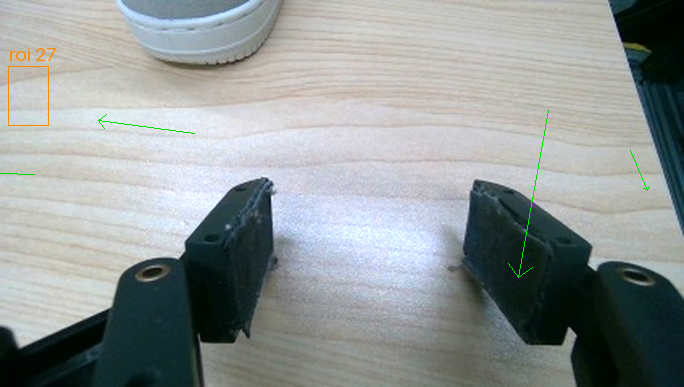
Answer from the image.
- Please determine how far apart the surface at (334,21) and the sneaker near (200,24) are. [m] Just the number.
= 0.062
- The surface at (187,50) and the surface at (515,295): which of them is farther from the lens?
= surface at (187,50)
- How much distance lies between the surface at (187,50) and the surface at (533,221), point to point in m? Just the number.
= 0.130
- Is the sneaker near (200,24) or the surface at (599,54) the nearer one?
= sneaker near (200,24)
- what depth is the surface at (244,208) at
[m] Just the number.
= 0.076
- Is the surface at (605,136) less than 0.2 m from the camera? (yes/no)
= Yes.
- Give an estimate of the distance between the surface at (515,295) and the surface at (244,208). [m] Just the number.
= 0.060
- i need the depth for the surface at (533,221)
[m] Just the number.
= 0.069
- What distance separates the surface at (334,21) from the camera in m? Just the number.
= 0.161
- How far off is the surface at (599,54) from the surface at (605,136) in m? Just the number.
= 0.047
